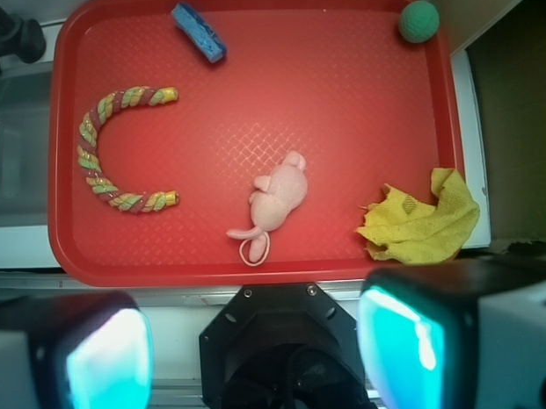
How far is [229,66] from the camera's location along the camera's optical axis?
0.29 m

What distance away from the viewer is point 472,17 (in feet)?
0.83

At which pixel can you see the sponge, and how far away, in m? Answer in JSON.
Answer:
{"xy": [199, 32], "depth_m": 0.263}

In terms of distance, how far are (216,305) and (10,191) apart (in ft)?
0.81

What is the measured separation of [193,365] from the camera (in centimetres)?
26.8

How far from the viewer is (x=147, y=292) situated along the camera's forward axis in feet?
0.88

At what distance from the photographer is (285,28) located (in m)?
0.30

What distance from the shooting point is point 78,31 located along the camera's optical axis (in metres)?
0.28

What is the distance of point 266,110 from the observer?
290mm

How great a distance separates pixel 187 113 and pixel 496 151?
320mm

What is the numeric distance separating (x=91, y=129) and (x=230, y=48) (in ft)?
0.53

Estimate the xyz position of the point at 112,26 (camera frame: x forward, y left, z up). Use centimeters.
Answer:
(28.5, 16.9, 18.9)

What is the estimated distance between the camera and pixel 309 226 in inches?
11.23

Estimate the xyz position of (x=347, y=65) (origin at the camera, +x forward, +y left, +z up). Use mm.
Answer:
(301, -78, 145)

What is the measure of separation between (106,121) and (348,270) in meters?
0.28
